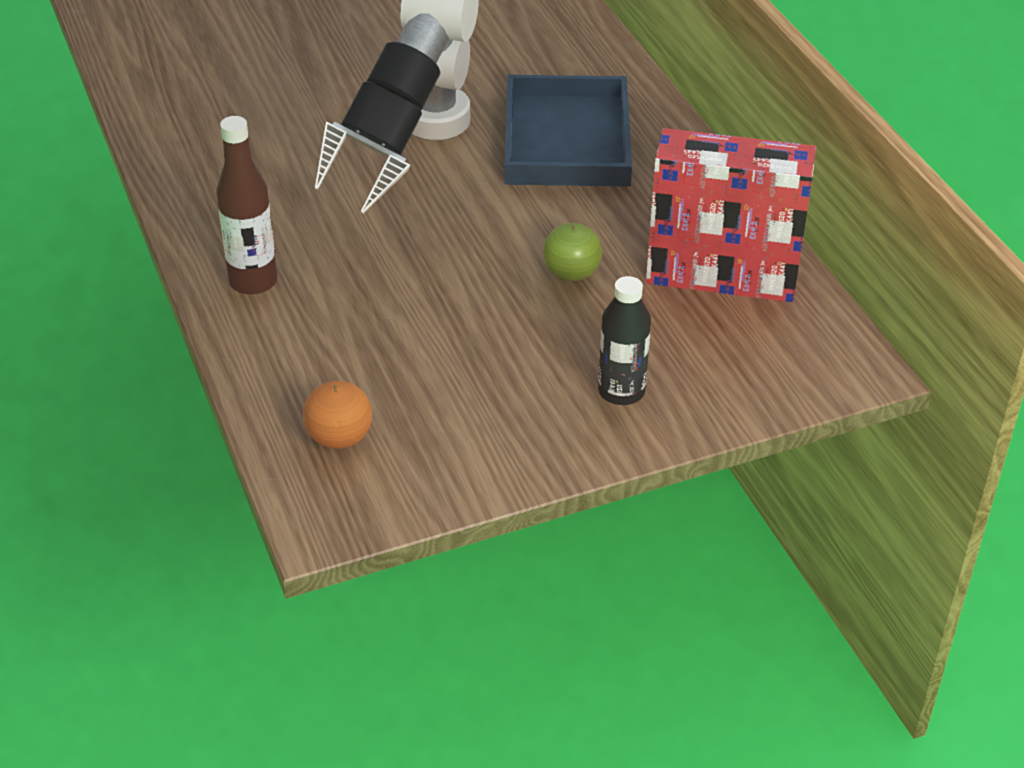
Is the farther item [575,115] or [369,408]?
[575,115]

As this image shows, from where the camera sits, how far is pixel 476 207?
224.5cm

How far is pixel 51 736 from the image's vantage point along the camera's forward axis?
2.516 m

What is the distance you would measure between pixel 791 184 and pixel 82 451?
145.5cm

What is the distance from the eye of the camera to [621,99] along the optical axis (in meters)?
2.402

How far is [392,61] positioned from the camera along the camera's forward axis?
2.050m

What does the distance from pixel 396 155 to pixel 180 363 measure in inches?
45.54

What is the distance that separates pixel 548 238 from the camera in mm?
2114

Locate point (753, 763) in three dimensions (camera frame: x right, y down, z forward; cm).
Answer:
(34.8, 54.6, 248.9)

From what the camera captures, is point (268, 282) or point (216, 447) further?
point (216, 447)

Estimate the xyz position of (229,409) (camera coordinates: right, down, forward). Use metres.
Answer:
(-0.322, 0.029, 1.969)

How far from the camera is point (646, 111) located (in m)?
2.407

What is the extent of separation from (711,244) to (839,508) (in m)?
0.646

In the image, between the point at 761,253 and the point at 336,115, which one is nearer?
the point at 761,253

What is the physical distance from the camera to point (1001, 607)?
270.2 cm

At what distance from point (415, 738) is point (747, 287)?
867 millimetres

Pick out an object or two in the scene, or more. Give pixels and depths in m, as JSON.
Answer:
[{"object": "box", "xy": [729, 214], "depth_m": 2.038}, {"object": "bottle", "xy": [624, 345], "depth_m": 1.915}]

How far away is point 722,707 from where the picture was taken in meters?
2.560
